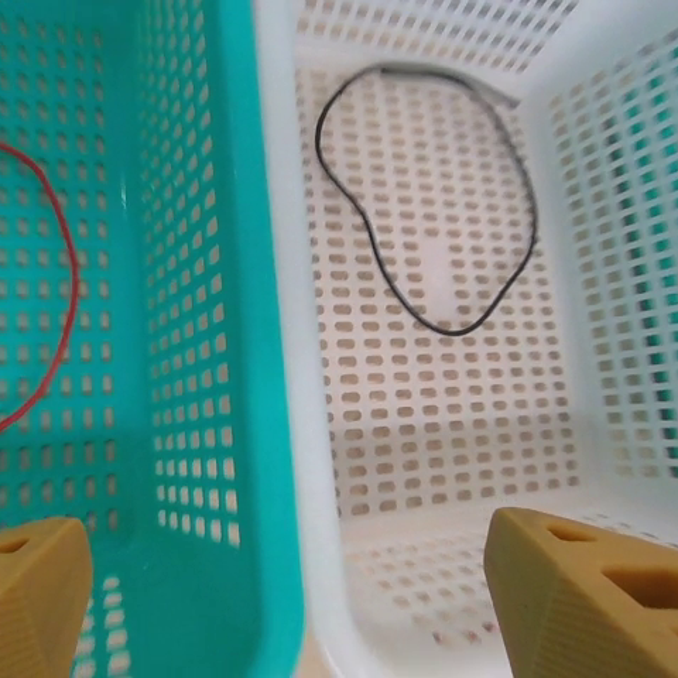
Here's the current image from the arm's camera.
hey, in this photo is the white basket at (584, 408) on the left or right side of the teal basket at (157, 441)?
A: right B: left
A: right
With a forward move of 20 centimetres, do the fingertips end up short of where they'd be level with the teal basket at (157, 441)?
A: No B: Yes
A: No
